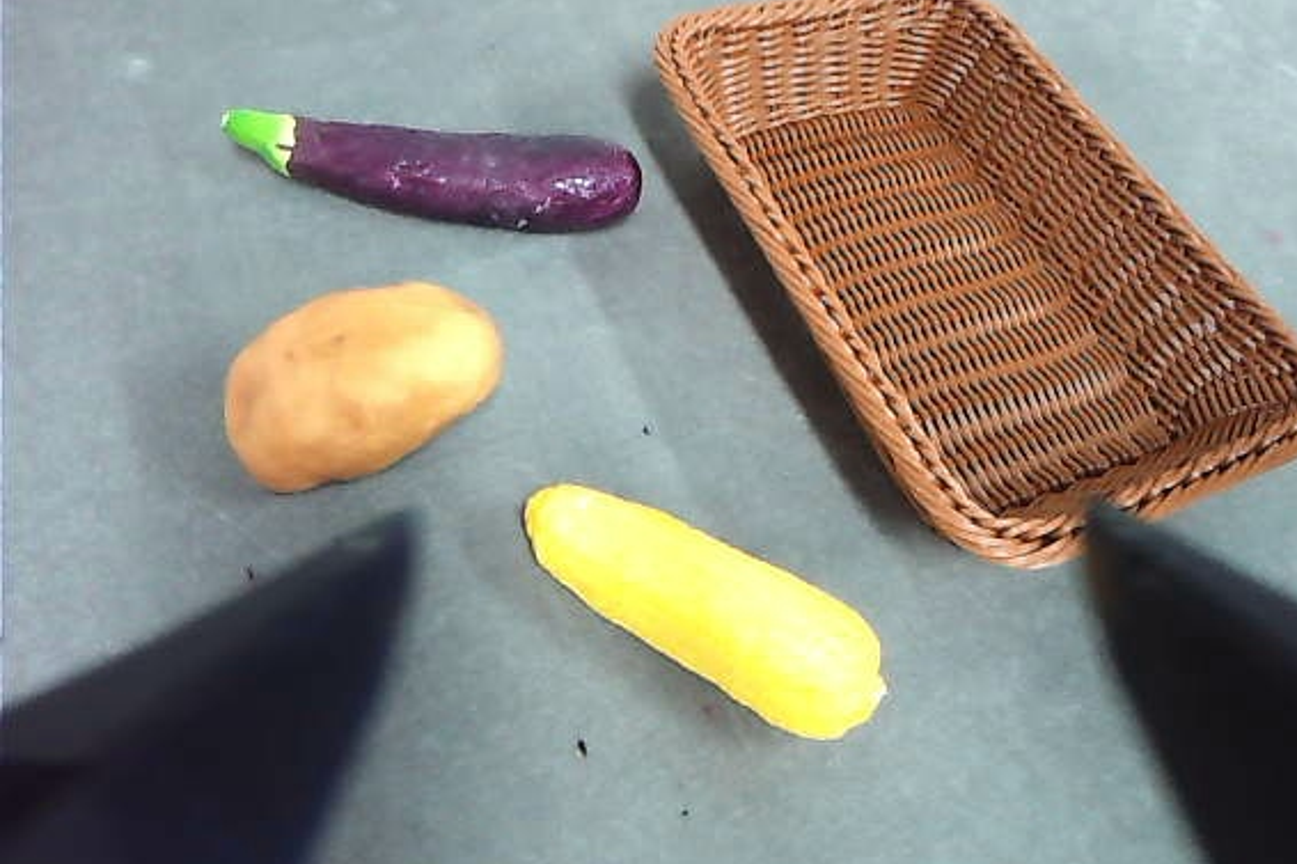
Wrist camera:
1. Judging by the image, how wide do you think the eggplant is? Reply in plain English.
Approximately 3.8 cm.
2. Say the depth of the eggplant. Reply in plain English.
Close to 44.1 cm.
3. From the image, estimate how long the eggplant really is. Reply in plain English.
15.6 cm or so.
